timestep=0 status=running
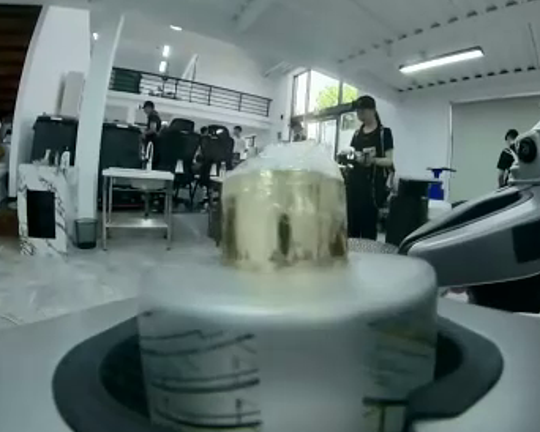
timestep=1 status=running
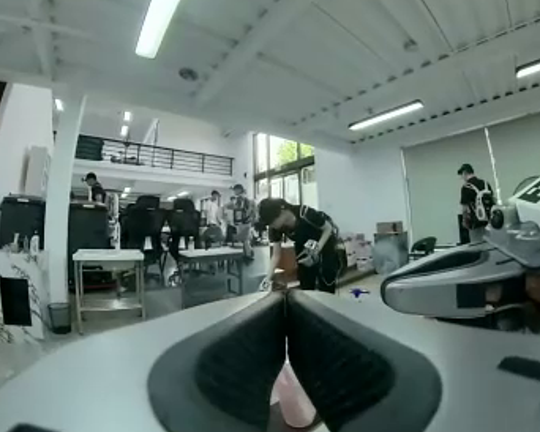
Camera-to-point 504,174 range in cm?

353 centimetres from the camera.

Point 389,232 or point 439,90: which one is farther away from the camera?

My answer is point 389,232.

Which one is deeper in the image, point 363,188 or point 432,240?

Point 363,188 lies farther out.

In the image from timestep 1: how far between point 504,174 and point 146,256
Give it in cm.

It comes to 658 centimetres.

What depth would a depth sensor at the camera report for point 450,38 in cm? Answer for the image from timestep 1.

Around 189 centimetres.

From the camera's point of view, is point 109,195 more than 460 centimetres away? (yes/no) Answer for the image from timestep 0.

no

